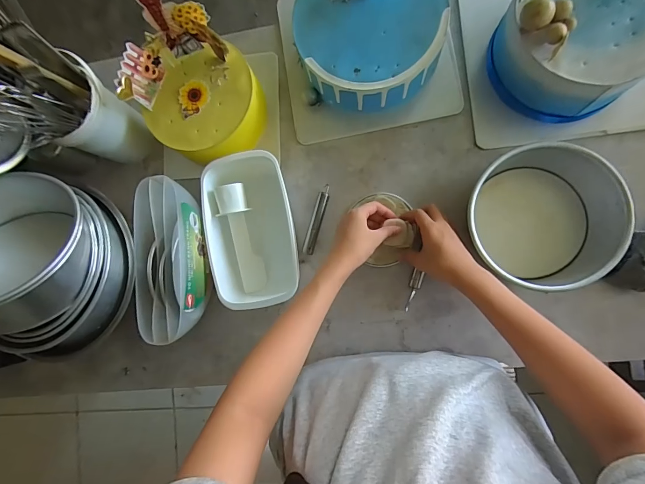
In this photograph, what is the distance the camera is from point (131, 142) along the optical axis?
56.4 cm

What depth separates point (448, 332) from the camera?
1.676ft

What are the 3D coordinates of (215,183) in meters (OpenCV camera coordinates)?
(-0.165, -0.090, 0.530)

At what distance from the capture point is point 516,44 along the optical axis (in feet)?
1.455

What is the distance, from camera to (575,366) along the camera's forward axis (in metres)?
0.309

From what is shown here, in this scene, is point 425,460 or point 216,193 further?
point 216,193

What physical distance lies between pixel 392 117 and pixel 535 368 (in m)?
0.402

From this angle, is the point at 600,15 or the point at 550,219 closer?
the point at 600,15

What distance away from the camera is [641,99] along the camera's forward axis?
486 millimetres

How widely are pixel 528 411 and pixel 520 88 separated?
416 mm

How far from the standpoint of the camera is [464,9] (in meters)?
0.546

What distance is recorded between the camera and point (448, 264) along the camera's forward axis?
16.88 inches

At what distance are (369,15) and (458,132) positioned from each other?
215mm

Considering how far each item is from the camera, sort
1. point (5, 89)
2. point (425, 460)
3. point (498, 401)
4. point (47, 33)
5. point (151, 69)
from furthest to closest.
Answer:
1. point (47, 33)
2. point (151, 69)
3. point (5, 89)
4. point (498, 401)
5. point (425, 460)

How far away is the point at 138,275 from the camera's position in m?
0.466

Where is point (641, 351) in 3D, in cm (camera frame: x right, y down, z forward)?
(44.3, 15.2, 47.6)

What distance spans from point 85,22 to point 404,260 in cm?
170.0

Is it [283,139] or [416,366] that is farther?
[283,139]

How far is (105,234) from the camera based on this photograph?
459mm

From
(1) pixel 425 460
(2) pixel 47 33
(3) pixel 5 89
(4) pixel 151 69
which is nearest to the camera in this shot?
(1) pixel 425 460

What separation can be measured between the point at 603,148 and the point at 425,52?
293 mm

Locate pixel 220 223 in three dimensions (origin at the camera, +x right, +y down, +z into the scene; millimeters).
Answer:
(-164, -30, 550)

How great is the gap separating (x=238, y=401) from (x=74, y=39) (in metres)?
1.717
